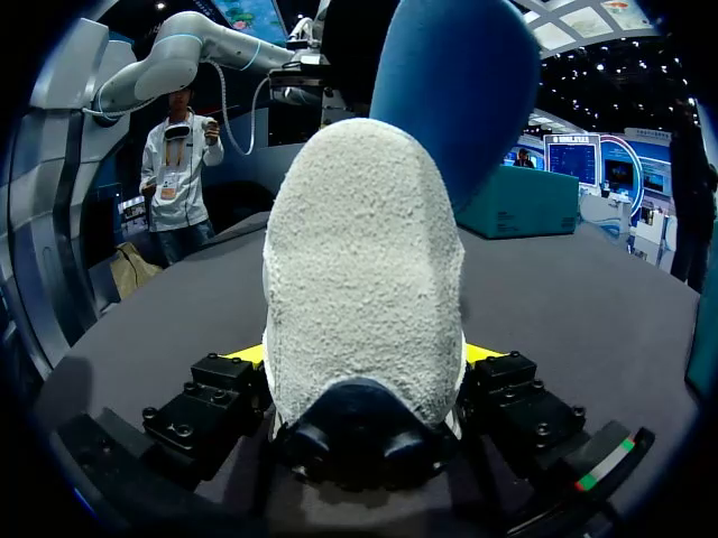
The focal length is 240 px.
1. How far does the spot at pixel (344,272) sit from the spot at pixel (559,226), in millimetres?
Approx. 572 mm
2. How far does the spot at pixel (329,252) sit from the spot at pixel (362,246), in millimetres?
Approx. 9 mm
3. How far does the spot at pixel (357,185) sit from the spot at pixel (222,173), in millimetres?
Approx. 2800 mm
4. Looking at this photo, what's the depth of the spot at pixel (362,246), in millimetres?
Approx. 63 mm
